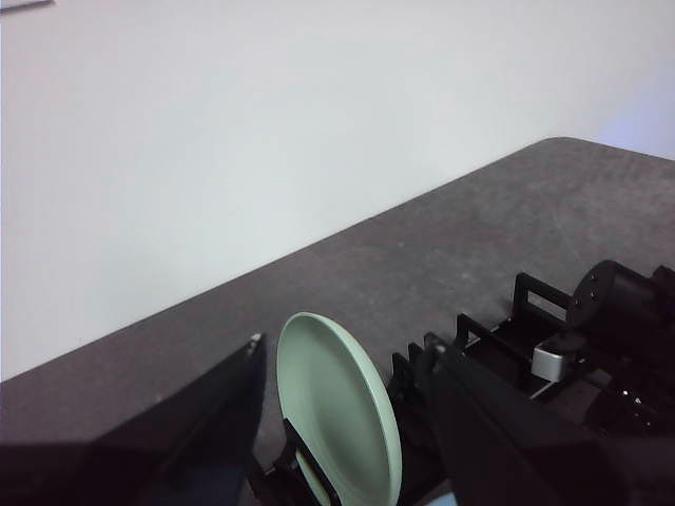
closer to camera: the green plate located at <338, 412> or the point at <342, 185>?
The green plate located at <338, 412> sits closer.

